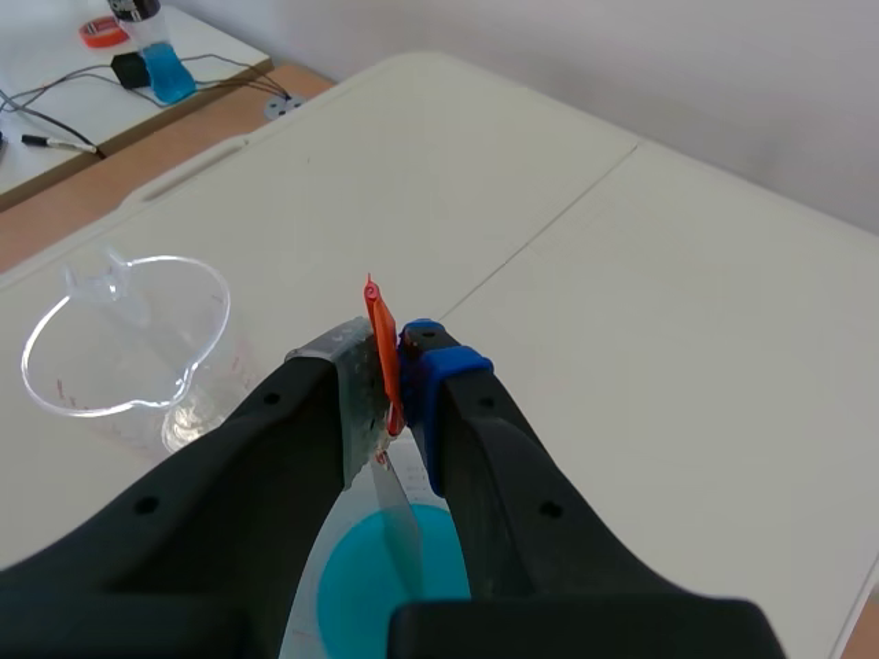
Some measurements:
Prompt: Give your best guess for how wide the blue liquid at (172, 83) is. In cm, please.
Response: 5.7 centimetres.

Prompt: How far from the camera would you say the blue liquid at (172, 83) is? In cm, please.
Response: 89.6 centimetres.

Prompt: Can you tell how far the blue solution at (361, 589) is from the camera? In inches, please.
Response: 9.5 inches.

